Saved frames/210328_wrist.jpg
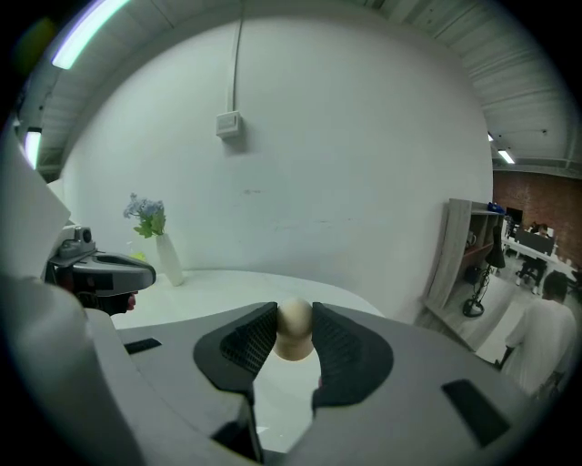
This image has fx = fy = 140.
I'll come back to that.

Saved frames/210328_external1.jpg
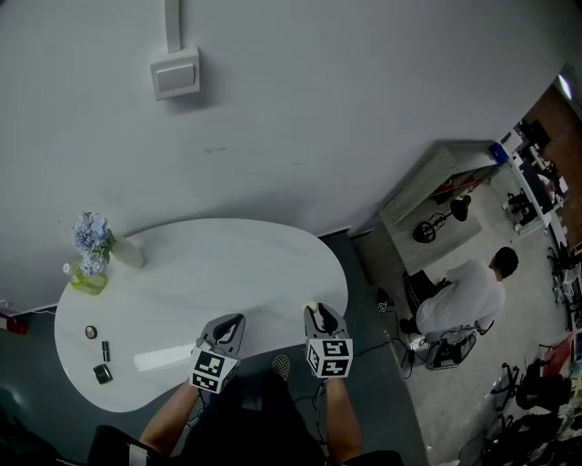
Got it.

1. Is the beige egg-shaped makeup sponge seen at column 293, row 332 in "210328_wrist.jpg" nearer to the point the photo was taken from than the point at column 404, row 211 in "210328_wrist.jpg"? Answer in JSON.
{"value": true}
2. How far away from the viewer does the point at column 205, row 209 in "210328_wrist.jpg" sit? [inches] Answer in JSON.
{"value_in": 19.9}
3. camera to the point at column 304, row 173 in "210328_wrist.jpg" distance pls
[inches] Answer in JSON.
{"value_in": 19.1}
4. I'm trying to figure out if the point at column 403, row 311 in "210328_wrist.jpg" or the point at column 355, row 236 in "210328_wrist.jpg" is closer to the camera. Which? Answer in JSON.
{"value": "point at column 355, row 236 in \"210328_wrist.jpg\""}
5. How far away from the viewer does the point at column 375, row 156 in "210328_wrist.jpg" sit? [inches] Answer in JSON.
{"value_in": 18.5}
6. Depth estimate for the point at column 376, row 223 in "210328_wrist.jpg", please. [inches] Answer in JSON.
{"value_in": 21.4}
